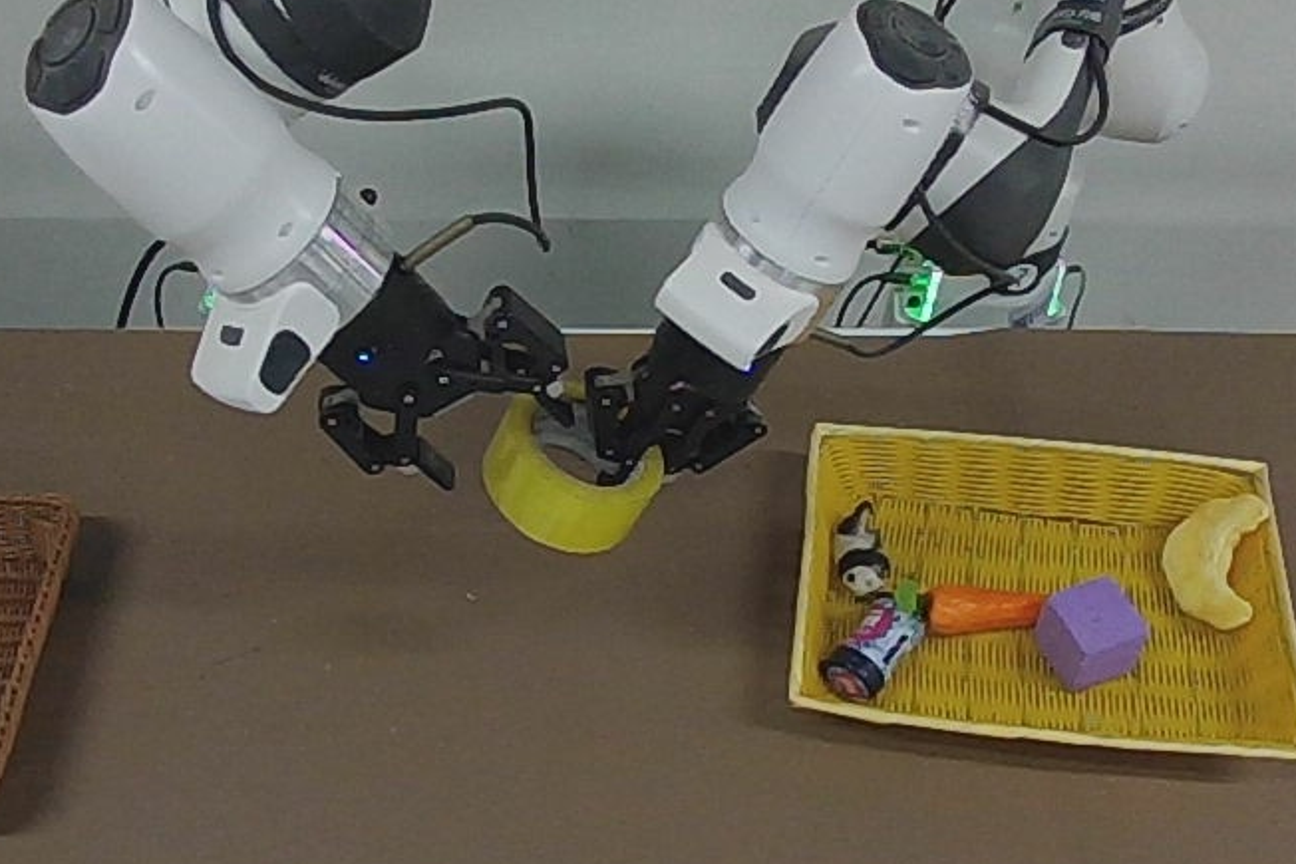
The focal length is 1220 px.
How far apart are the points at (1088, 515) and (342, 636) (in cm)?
66.5
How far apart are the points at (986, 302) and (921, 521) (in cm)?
38.7
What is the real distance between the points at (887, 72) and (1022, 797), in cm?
57.9
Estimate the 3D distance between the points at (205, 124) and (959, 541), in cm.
74.9
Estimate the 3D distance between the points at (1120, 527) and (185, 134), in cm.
85.8
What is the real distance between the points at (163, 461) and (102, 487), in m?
0.06
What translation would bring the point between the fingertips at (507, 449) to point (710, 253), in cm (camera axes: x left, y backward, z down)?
-12.2, 10.1, -10.1
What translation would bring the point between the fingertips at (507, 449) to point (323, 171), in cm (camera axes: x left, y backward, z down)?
7.3, 19.3, -11.7
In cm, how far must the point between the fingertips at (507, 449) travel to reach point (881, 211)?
27.3
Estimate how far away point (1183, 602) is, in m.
1.03
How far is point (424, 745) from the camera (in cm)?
96.9
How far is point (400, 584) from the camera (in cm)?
106.2
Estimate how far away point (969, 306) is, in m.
1.37
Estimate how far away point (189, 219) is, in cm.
56.8
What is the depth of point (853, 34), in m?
0.62
